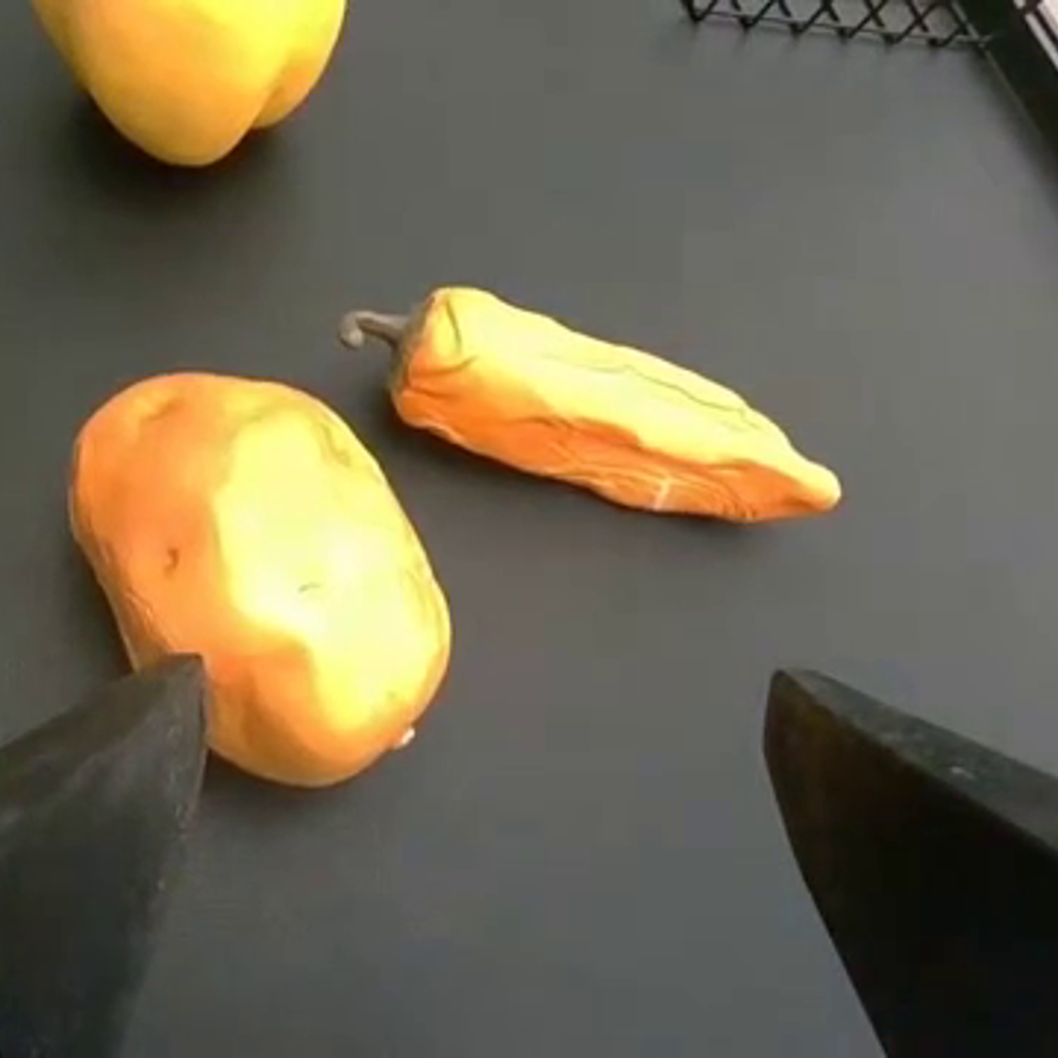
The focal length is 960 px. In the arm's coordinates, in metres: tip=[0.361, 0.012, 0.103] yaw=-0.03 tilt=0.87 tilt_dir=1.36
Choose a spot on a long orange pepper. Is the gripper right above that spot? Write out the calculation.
Long orange pepper: at (603, 398)
Spot straight below the gripper: (351, 856)
Offset right in the image ≈ 0.057 m
Offset up in the image ≈ 0.108 m
Image right, in the arm's axes = (cos(yaw), sin(yaw)) = (cos(-0.03), sin(-0.03)) = (1.000, -0.030)
Image up, in the arm's axes = (-sin(yaw), cos(yaw)) = (0.030, 1.000)
Move = offset right * image right + offset up * image up = 0.057 * (1.000, -0.030) + 0.108 * (0.030, 1.000) = (0.060, 0.106) m
Goal = tip + move = (0.361, 0.012) + (0.060, 0.106) = (0.421, 0.118) m
Distance to move = sqrt(0.060^2 + 0.106^2) = 0.122 m
Lined up (within 0.02 m)? 0.122 >= 0.02, so no
